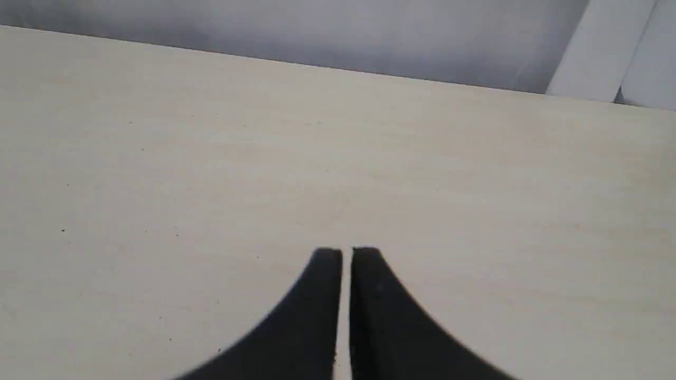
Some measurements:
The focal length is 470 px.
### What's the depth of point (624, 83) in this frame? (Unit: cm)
roughly 64.8 cm

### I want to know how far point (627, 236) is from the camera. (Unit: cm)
roughly 42.7 cm

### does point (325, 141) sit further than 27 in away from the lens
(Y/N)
N

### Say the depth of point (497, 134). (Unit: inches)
roughly 22.1 in

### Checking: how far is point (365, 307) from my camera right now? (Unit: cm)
roughly 8.6 cm

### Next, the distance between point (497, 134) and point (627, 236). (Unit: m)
roughly 0.185 m

